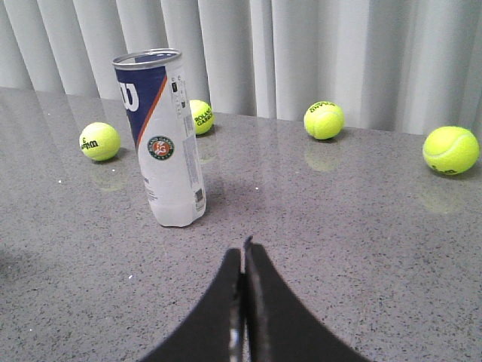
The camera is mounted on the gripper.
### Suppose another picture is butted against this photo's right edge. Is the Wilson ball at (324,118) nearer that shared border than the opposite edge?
yes

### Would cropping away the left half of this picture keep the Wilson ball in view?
yes

